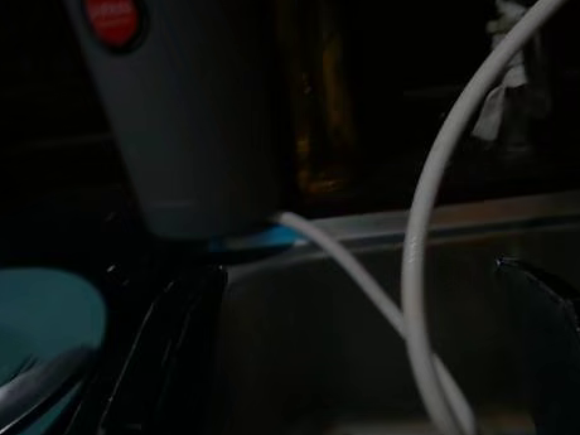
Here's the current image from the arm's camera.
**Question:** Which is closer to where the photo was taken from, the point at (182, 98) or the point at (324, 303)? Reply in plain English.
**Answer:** Of the point at (324, 303) and the point at (182, 98), the one nearer the lens is the point at (182, 98).

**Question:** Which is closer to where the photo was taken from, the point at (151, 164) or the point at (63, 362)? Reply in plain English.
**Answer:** Of the point at (63, 362) and the point at (151, 164), the one nearer the lens is the point at (63, 362).

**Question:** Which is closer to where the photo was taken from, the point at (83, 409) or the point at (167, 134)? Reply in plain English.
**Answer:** Of the point at (167, 134) and the point at (83, 409), the one nearer the lens is the point at (83, 409).

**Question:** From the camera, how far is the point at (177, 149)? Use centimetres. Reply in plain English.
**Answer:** The point at (177, 149) sits 34.3 cm from the camera.

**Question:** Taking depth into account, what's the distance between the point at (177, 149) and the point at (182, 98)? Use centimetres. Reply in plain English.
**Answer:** A straight line from the point at (177, 149) to the point at (182, 98) would be 3.4 cm long.

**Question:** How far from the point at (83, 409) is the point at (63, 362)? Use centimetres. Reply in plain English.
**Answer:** The straight-line distance between the point at (63, 362) and the point at (83, 409) is 18.9 cm.

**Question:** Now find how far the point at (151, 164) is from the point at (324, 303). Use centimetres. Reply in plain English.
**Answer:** The point at (151, 164) lies at a distance from the point at (324, 303) of about 16.4 cm.

